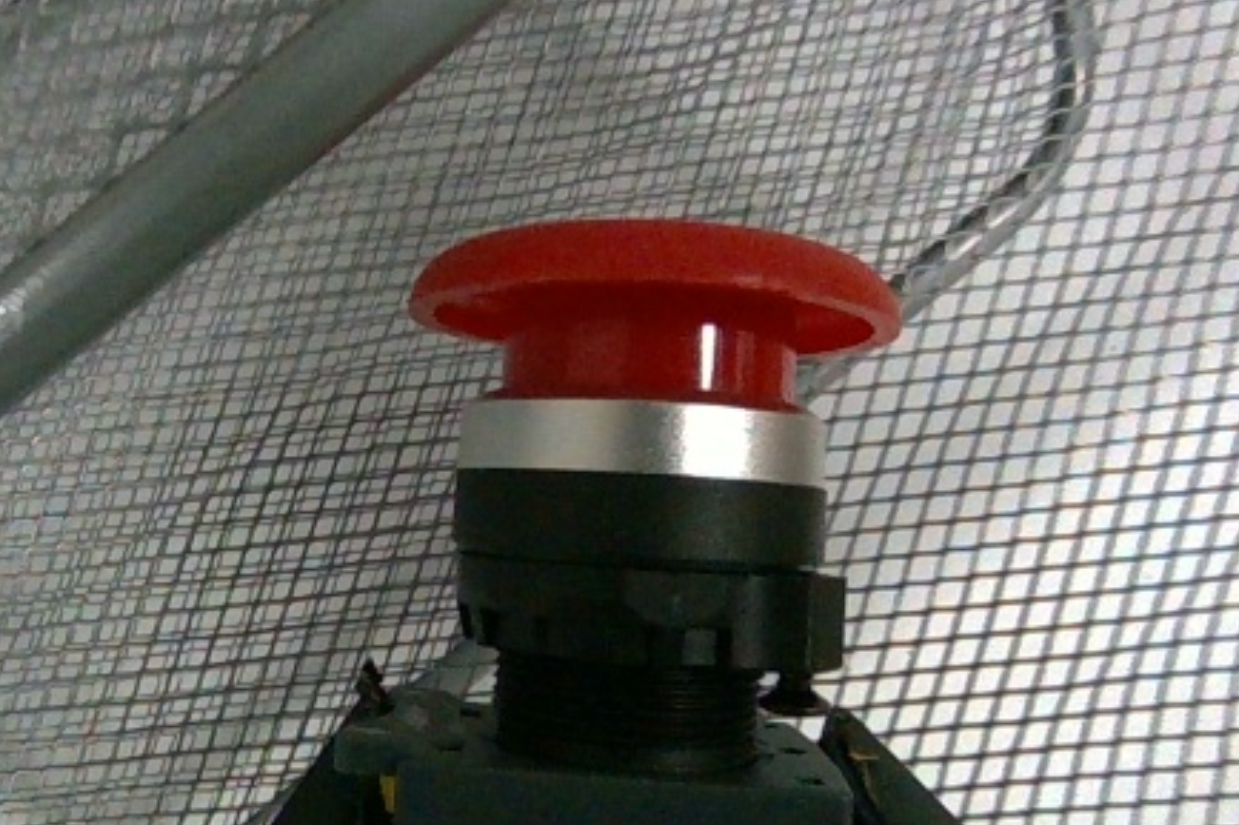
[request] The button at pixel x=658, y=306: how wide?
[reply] 1.2 cm
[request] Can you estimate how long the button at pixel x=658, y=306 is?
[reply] 3.5 cm
